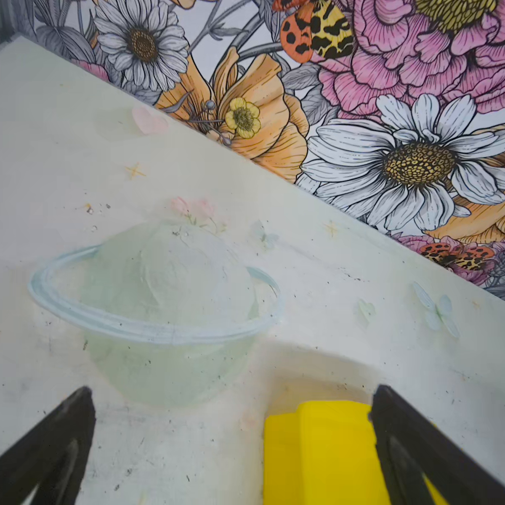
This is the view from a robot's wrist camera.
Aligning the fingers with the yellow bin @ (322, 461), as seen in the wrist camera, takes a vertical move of 24 centimetres down.
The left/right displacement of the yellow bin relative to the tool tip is 9 centimetres to the right.
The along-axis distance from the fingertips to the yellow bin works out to 11 centimetres.
